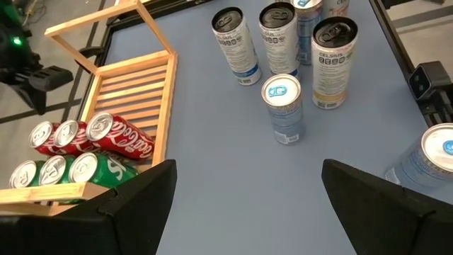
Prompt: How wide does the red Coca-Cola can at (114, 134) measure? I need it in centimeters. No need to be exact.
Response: Looks like 6cm.

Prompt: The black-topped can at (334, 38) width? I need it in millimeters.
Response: Approximately 52mm.

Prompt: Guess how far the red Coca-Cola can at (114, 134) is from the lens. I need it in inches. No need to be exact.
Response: Somewhere near 15in.

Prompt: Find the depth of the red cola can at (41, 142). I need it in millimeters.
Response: That's 405mm.

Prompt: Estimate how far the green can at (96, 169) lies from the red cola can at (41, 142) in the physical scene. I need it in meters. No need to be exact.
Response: About 0.15m.

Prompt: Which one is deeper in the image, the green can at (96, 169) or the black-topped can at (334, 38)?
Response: That would be the green can.

